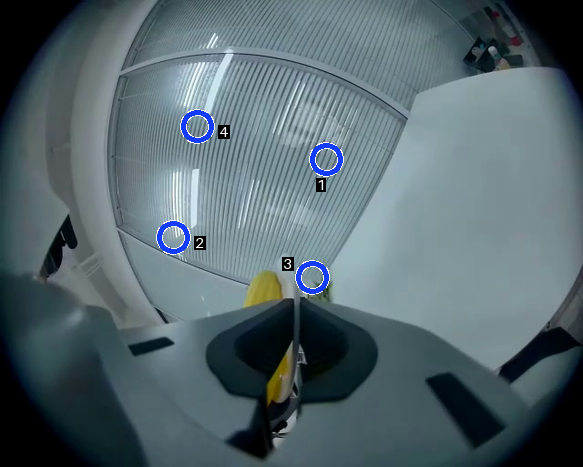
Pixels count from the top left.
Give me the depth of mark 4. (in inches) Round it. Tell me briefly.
About 16 in from the camera.
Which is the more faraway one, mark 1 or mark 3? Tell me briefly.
Mark 3 is the farther one.
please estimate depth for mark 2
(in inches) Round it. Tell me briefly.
I'd say 26 in.
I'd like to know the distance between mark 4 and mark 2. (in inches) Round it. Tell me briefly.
roughly 24 in
